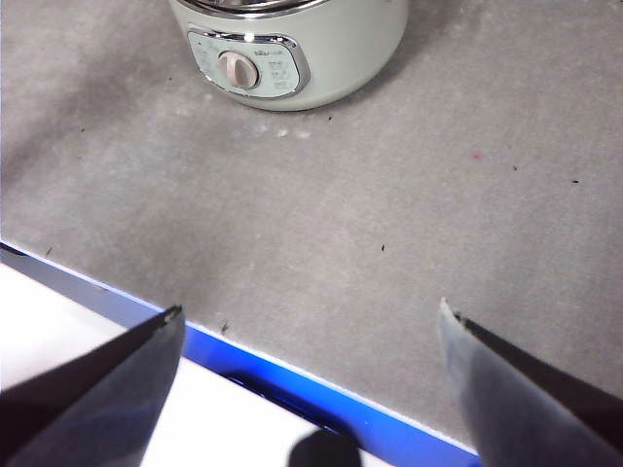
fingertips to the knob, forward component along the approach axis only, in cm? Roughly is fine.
approximately 33 cm
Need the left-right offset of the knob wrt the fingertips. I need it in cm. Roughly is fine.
8 cm to the left
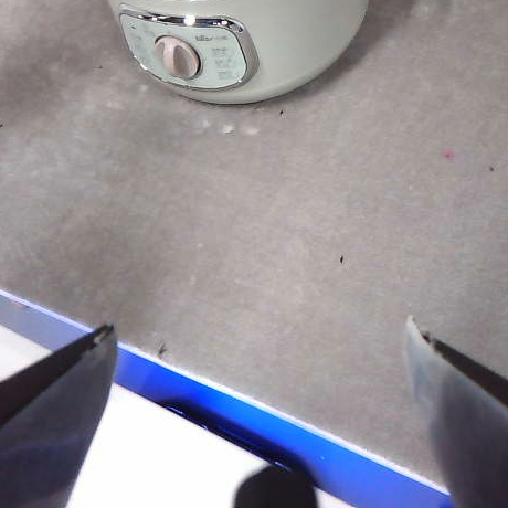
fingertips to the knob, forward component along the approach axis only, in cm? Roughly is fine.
approximately 33 cm
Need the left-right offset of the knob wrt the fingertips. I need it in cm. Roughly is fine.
7 cm to the left
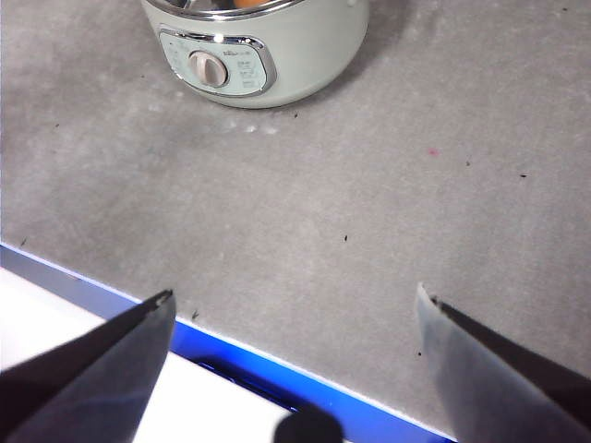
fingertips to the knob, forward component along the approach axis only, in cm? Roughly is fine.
approximately 33 cm
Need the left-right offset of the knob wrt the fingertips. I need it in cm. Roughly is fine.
9 cm to the left
